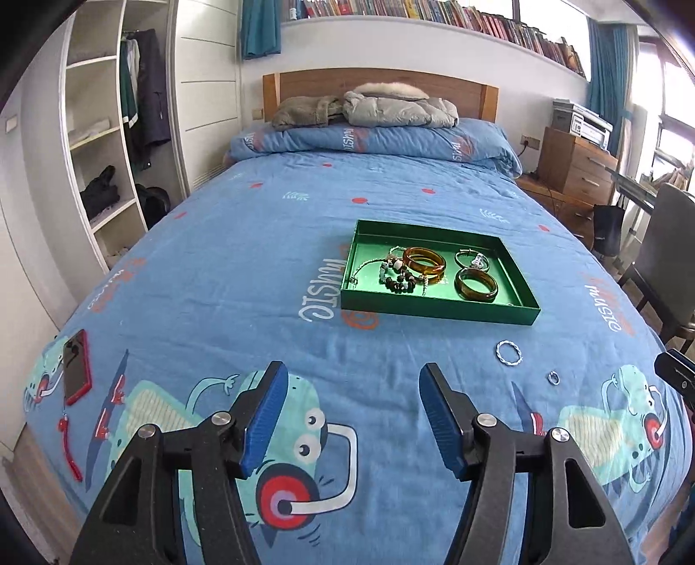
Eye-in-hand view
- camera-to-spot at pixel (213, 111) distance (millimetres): 1205
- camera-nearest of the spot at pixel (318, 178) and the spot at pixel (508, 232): spot at pixel (508, 232)
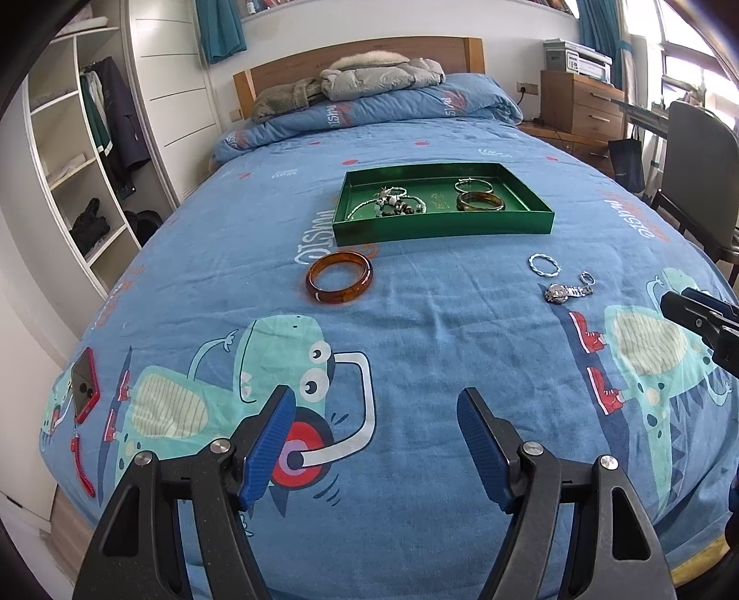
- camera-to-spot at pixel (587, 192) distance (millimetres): 439
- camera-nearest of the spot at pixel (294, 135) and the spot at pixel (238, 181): spot at pixel (238, 181)
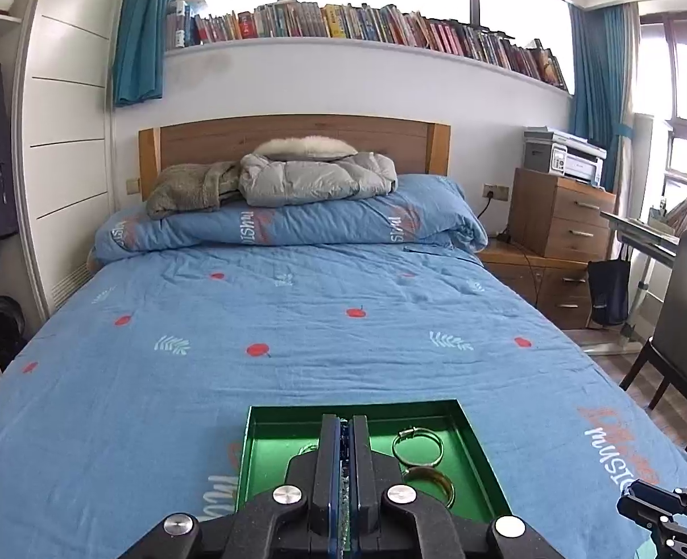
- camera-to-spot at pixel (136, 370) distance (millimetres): 552
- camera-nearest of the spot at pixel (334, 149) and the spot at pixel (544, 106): spot at pixel (334, 149)
